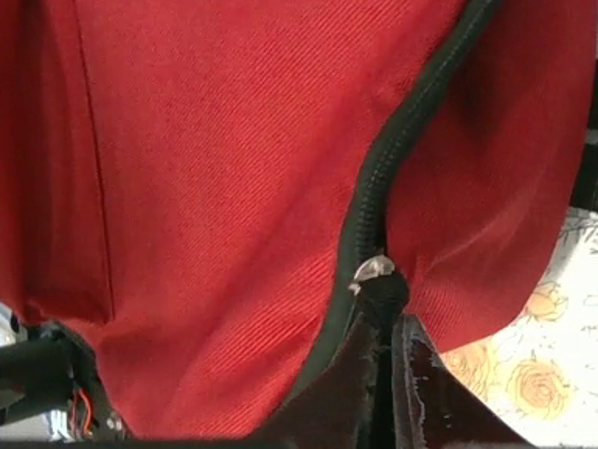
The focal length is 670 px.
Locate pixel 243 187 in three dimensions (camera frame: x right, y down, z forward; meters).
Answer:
(-0.017, -0.012, 0.217)

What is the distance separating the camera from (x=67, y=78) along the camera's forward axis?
28.7 centimetres

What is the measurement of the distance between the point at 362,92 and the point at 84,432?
0.465 m

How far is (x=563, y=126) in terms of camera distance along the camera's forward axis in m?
0.203

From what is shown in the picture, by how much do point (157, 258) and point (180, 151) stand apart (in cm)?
5.0

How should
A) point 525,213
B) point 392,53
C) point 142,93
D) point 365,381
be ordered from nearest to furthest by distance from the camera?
1. point 365,381
2. point 392,53
3. point 525,213
4. point 142,93

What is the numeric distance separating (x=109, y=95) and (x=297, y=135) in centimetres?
10.4

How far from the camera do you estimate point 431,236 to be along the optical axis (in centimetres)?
17.2

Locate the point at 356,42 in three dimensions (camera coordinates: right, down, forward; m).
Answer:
(0.015, -0.047, 0.175)

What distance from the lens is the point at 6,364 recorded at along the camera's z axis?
0.533 m

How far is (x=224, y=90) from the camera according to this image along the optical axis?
216 millimetres

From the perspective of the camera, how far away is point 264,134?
0.674 feet

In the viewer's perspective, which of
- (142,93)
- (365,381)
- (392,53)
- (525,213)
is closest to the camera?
(365,381)

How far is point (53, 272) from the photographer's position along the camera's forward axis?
1.053 ft

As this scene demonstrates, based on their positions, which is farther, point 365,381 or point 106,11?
point 106,11

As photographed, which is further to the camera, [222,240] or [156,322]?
[156,322]

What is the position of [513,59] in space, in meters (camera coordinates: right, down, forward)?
(0.061, -0.047, 0.186)

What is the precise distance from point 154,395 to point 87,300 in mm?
70

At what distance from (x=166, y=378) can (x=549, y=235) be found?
15.3 cm

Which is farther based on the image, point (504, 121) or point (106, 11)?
point (106, 11)

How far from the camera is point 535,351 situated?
0.905 ft

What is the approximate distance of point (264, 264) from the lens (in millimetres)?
206

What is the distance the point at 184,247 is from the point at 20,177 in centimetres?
10.2
